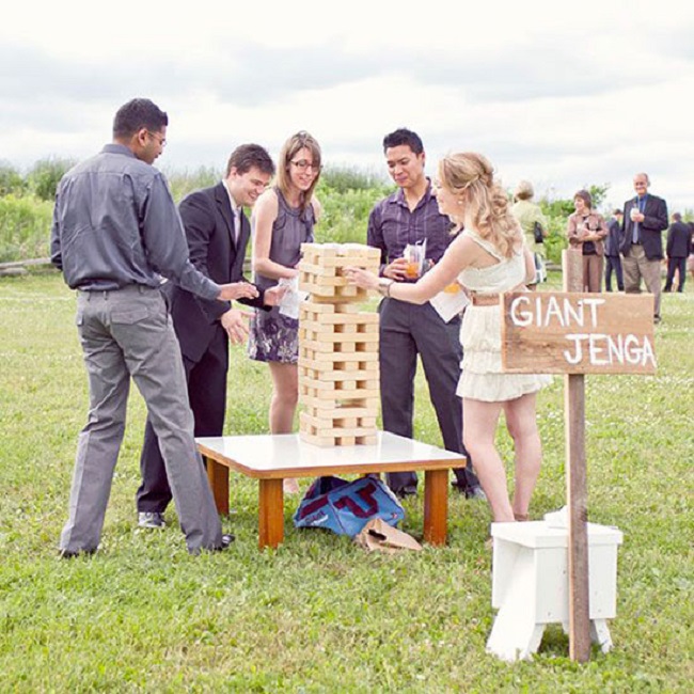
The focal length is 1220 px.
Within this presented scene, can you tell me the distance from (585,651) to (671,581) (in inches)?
44.6

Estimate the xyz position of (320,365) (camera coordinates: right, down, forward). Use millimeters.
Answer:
(-132, 94, 6129)

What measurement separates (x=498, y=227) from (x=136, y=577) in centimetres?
219

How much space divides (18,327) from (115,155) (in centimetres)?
1124

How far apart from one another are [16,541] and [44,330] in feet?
33.7

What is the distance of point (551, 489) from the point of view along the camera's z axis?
711 cm

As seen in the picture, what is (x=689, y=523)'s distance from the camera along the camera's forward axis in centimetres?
638

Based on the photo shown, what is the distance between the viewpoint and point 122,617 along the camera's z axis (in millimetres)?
4672

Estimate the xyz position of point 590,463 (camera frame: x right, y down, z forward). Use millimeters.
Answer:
(1580, 757, 7883)

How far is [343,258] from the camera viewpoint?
19.9 ft

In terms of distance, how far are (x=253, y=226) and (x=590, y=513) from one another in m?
2.41

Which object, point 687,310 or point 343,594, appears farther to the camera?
point 687,310

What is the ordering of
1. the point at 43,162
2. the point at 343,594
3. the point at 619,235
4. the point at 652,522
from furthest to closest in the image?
1. the point at 43,162
2. the point at 619,235
3. the point at 652,522
4. the point at 343,594

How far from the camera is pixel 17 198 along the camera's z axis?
32.0 m

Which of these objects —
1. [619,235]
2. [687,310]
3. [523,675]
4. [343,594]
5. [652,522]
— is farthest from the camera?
[619,235]

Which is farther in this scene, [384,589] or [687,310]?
[687,310]

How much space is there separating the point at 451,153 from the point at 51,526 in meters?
2.73

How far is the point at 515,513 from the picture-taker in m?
5.97

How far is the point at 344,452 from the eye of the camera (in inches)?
238

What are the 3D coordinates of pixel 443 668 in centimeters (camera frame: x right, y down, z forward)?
(34, 113, 427)

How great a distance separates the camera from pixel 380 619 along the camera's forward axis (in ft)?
15.5

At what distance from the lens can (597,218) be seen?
1731 cm
